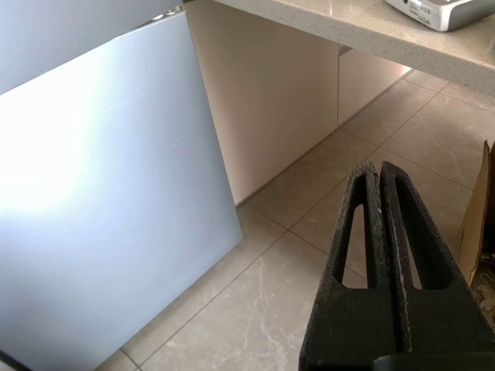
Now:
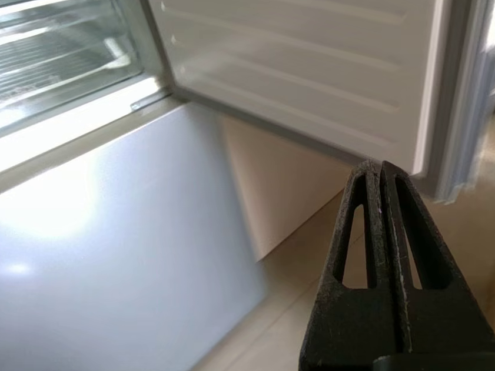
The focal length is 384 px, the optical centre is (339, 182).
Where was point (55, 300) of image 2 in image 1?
[29, 221]
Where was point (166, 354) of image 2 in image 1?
[146, 291]
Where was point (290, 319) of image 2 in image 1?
[265, 262]
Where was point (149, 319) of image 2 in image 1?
[128, 252]
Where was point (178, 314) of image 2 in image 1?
[157, 250]
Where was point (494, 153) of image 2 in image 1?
[469, 56]
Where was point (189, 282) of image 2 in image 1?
[167, 217]
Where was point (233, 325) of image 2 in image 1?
[213, 267]
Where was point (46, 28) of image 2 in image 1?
out of view
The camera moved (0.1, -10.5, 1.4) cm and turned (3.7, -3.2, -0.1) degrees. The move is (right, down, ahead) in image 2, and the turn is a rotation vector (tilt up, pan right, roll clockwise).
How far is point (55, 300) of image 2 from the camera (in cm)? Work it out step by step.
In image 1: (29, 221)
Lens distortion: small
Corrected for the turn = (29, 221) rotated by (-3.7, 3.2, 0.1) degrees = (60, 244)
Disparity in y = 244 - 300 = -56 px
Pixels from centre = 244 - 182 = 62 px
Depth = (focal length · move down - pixels from centre · move ahead) / disparity = (384 · (-10.5) - 62 · 1.4) / (-56) = (-4032 - 86.8) / (-56) = -4118.8 / (-56) = 73.5 cm
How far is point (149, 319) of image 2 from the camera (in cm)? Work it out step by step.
In image 1: (128, 252)
Lens distortion: small
Corrected for the turn = (128, 252) rotated by (-3.7, 3.2, 0.1) degrees = (152, 275)
Disparity in y = 275 - 319 = -44 px
Pixels from centre = 275 - 182 = 93 px
Depth = (focal length · move down - pixels from centre · move ahead) / disparity = (384 · (-10.5) - 93 · 1.4) / (-44) = (-4032 - 130.2) / (-44) = -4162.2 / (-44) = 94.6 cm
